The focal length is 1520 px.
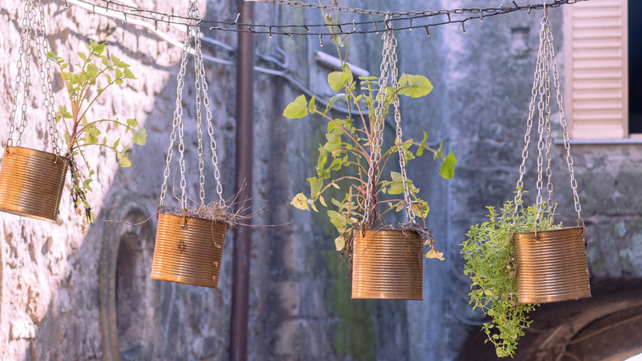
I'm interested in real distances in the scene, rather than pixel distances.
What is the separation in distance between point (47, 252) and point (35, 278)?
0.58 ft

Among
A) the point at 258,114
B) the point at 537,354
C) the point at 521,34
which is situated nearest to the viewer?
the point at 258,114

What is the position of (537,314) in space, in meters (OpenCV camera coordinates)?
(1.99, 1.23, 14.00)

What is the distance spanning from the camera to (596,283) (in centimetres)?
1177

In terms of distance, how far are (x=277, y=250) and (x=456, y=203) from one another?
422 centimetres

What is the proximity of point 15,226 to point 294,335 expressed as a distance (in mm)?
3899

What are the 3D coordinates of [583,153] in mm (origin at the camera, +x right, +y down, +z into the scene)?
(1992, -203, 11539)

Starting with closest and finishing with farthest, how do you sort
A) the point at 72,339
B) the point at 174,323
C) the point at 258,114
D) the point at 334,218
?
the point at 334,218, the point at 72,339, the point at 174,323, the point at 258,114

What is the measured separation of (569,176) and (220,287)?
453 cm

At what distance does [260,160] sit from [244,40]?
770mm

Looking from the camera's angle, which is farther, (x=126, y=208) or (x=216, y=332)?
(x=216, y=332)

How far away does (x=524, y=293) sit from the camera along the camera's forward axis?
13.7 feet

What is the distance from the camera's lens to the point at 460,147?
1273 centimetres

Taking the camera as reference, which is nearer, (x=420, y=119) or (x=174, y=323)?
(x=174, y=323)

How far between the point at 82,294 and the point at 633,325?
31.9 feet

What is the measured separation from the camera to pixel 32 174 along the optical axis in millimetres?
4363

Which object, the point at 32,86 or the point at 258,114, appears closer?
the point at 32,86

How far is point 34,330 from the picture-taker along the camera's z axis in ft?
16.9

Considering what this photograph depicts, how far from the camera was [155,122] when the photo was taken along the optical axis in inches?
278

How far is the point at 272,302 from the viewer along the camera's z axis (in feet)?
28.7

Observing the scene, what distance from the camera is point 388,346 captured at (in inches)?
448

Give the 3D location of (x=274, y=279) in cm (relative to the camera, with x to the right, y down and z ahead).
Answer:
(-27, 57, 877)

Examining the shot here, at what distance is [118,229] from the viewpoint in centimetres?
633
